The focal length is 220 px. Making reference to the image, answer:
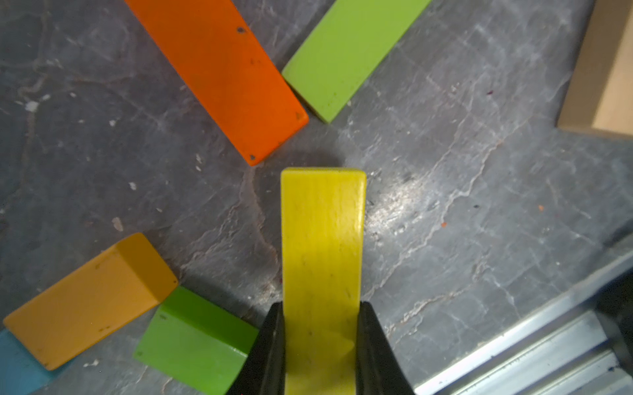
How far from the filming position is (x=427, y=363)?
0.119 metres

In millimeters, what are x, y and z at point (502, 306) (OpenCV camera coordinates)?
(95, 56, 114)

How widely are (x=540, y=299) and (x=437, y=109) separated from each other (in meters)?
0.109

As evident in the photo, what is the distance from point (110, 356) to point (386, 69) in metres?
0.182

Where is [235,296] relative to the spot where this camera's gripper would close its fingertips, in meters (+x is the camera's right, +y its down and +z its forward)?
(-0.041, -0.003, 0.011)

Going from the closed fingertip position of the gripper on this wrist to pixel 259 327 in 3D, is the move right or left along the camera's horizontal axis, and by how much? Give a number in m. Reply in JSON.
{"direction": "left", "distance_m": 0.030}

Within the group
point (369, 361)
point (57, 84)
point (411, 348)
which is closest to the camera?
point (369, 361)

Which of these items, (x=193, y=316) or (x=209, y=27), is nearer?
(x=209, y=27)

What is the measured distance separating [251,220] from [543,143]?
134 mm

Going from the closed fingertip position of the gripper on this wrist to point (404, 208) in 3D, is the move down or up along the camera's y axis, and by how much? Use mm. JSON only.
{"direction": "up", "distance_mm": 43}

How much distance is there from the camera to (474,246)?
0.106 metres

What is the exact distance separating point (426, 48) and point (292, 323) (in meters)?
0.113

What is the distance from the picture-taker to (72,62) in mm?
86

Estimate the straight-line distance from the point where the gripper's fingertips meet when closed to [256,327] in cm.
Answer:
3.7

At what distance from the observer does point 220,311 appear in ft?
0.345

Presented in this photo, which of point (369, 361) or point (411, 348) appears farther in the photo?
point (411, 348)

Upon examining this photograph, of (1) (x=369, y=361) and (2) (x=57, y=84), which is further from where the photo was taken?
(2) (x=57, y=84)

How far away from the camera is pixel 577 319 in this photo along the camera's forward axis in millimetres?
118

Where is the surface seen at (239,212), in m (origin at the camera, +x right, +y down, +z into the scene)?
(-0.036, 0.009, 0.099)

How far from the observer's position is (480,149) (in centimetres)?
9.7

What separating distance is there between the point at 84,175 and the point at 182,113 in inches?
1.96

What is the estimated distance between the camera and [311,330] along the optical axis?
0.081 m

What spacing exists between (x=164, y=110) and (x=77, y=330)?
0.092 meters

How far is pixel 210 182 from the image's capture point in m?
0.096

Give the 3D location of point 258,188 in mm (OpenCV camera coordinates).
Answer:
(-26, -1, 98)

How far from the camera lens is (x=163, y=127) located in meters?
0.092

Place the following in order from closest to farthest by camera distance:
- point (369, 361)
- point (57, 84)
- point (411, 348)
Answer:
point (369, 361), point (57, 84), point (411, 348)
